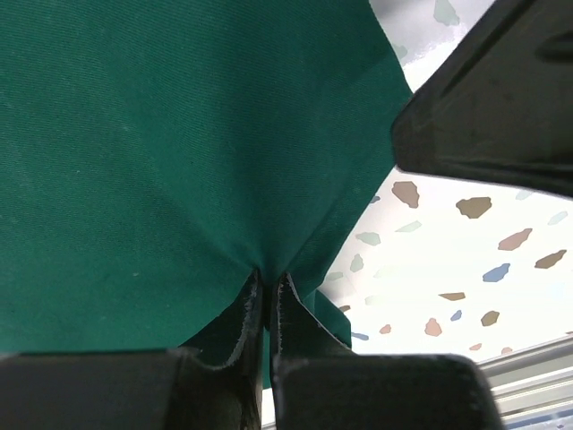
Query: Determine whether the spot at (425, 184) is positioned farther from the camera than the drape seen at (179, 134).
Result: yes
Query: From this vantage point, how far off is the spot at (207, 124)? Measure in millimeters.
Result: 111 mm
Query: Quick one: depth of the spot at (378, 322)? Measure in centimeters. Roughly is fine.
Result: 25 cm
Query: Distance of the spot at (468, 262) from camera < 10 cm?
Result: no
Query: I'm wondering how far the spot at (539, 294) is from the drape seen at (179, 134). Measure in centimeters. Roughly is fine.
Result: 25 cm
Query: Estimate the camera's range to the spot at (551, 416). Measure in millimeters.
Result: 305 mm
